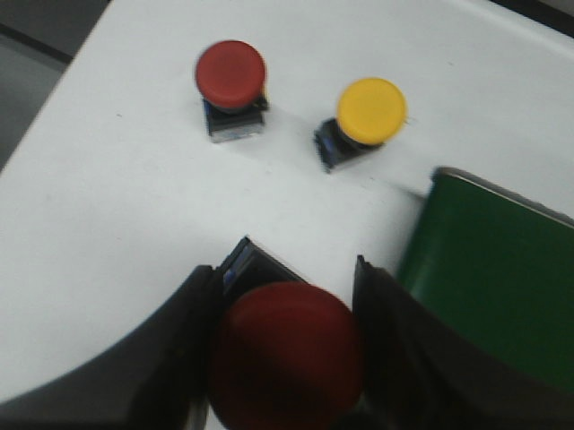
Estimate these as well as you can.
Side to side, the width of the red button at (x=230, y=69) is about 36 mm.
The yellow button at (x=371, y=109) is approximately 36 mm in width.
